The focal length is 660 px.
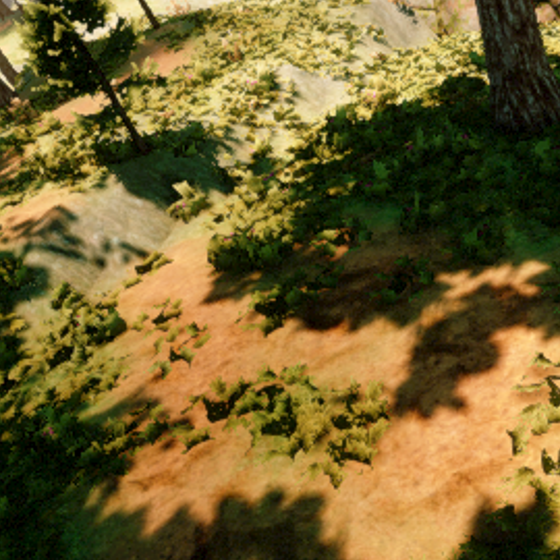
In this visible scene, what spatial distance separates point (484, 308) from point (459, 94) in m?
6.89

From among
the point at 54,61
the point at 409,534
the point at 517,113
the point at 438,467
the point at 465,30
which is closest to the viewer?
the point at 409,534

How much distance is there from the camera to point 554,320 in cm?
546

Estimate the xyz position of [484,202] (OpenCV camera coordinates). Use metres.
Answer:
(2.43, -0.92, 7.64)

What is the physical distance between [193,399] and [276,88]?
8.76m

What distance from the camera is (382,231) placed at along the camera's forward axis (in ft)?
27.0

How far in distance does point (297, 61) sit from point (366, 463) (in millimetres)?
12065

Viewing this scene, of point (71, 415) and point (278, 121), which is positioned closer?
point (71, 415)

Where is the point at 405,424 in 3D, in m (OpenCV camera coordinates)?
(1.04, 1.16, 5.35)

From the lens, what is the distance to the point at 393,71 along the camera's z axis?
14.8 m

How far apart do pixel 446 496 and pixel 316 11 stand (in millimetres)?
16135

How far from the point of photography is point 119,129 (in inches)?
494

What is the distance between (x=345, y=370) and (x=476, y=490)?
195 centimetres

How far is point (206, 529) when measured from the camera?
530cm

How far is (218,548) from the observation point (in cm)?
509

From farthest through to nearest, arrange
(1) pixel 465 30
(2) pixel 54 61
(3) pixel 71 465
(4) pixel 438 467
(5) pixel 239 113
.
(1) pixel 465 30, (5) pixel 239 113, (2) pixel 54 61, (3) pixel 71 465, (4) pixel 438 467

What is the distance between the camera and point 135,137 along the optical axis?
36.8 feet

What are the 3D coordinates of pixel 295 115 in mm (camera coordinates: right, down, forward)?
(347, -3225, 12878)

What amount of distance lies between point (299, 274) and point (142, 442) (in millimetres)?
2712

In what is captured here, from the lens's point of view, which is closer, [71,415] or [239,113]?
[71,415]

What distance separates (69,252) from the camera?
1005cm

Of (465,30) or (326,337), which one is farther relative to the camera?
(465,30)

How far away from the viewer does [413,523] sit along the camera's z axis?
15.0 ft
